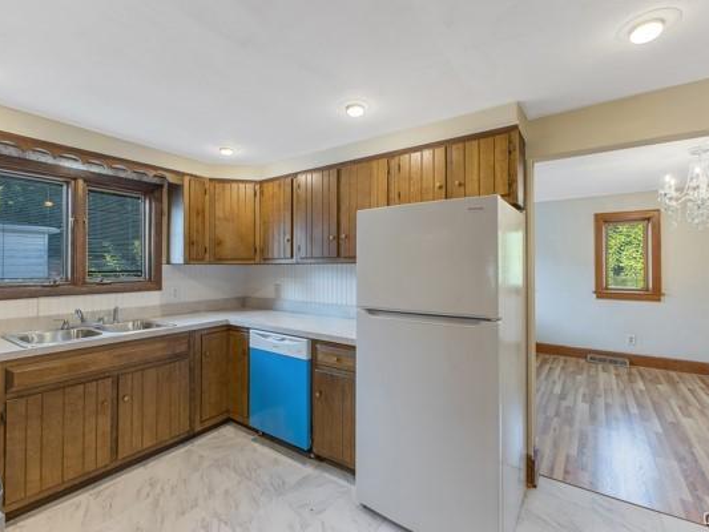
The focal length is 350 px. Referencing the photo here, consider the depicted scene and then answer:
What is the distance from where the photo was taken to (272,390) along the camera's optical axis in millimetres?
2697

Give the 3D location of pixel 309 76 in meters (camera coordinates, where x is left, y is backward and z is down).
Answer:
(0.23, -1.81, -0.97)

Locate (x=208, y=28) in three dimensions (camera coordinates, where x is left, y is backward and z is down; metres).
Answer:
(0.60, -1.44, -0.97)

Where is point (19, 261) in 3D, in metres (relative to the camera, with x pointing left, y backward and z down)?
(2.30, -2.42, -0.03)

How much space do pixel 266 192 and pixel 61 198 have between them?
5.05 feet

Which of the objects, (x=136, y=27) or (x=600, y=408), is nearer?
(x=136, y=27)

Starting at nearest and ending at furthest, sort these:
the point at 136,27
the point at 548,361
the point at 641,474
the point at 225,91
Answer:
1. the point at 136,27
2. the point at 225,91
3. the point at 641,474
4. the point at 548,361

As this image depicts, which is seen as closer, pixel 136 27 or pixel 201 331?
pixel 136 27

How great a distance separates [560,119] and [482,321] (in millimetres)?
1470

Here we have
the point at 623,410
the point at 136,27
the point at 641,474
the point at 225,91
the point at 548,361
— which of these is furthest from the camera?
the point at 548,361

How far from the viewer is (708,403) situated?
3535 millimetres

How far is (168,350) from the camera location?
2597 millimetres

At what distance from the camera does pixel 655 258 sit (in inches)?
184

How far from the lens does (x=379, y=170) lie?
2603 mm

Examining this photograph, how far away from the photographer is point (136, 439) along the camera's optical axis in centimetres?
239

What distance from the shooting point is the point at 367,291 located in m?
2.01

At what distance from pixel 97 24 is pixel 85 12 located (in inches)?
2.7

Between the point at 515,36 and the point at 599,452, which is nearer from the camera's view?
the point at 515,36

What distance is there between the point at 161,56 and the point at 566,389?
183 inches

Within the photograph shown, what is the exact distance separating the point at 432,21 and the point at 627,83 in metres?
1.20

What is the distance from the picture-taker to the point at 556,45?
1536 mm

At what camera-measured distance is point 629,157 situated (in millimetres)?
3148

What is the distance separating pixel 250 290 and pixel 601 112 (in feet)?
10.9
